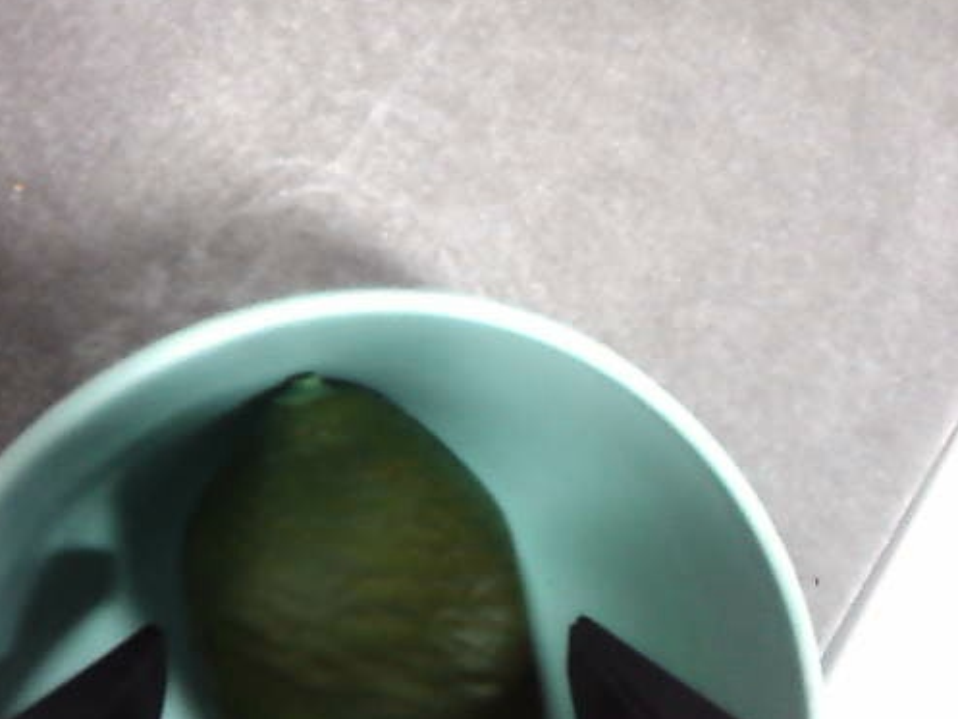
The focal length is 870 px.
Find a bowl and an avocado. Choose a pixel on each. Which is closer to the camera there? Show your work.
Bowl: pixel (640, 531), depth: about 13.7 cm
Avocado: pixel (363, 642), depth: about 11.1 cm
Depths: 11.1 < 13.7
Closer: avocado
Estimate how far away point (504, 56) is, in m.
0.17
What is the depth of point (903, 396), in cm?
19.9
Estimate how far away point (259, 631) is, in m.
0.11
